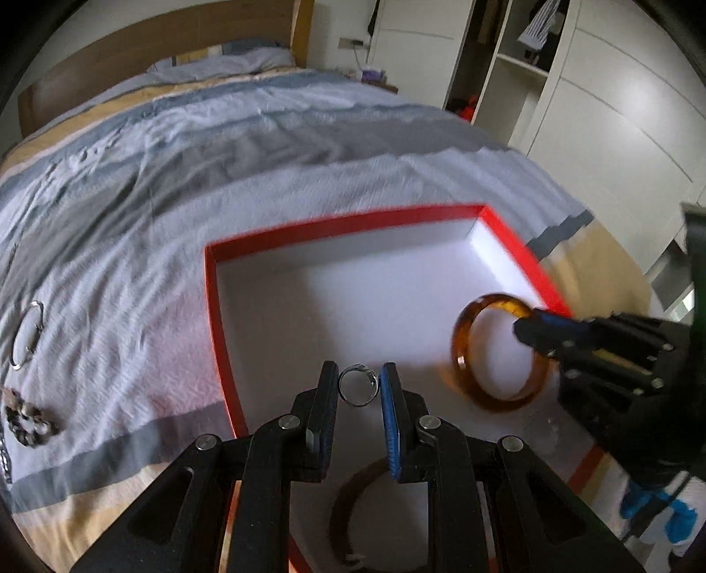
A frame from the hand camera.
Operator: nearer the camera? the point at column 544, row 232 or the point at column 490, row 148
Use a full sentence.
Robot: Of the point at column 544, row 232 and the point at column 490, row 148, nearest the camera position is the point at column 544, row 232.
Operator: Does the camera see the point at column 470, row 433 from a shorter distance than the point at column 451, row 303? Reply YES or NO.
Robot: YES.
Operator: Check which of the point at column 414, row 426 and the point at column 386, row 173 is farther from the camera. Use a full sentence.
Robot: Ranking the point at column 414, row 426 and the point at column 386, row 173 by depth, the farther comes out as the point at column 386, row 173.
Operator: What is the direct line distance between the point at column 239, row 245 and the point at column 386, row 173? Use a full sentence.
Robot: A string stretched from the point at column 239, row 245 to the point at column 386, row 173 would measure 19.0 centimetres.
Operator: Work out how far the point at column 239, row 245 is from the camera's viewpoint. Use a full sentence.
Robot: Along the camera's viewing axis, the point at column 239, row 245 is 13.4 centimetres out.
